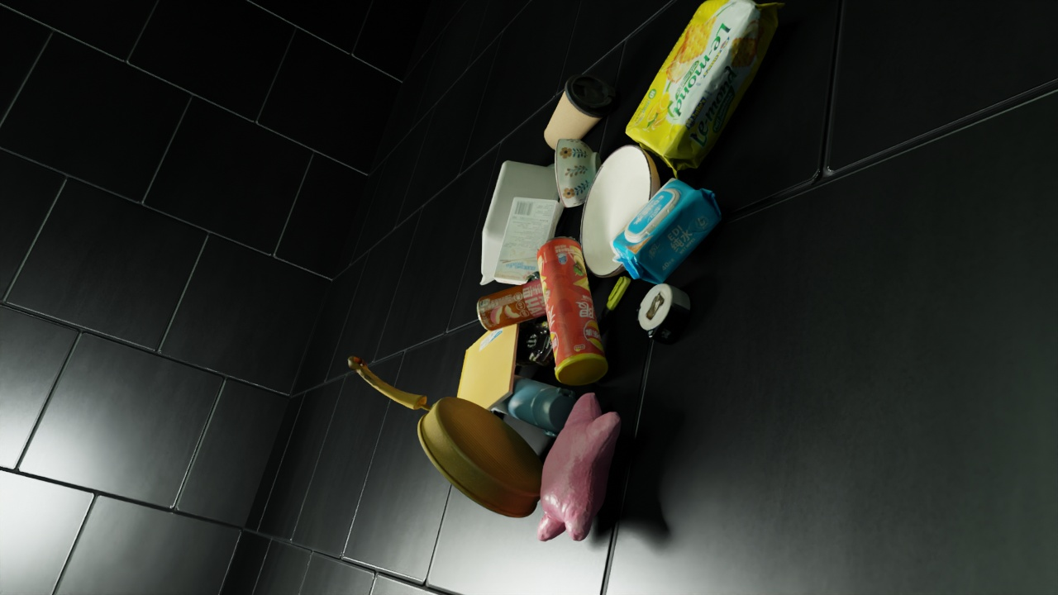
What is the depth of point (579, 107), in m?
1.313
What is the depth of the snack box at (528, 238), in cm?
132.9
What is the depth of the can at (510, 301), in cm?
119.3
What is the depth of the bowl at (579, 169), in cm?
124.6
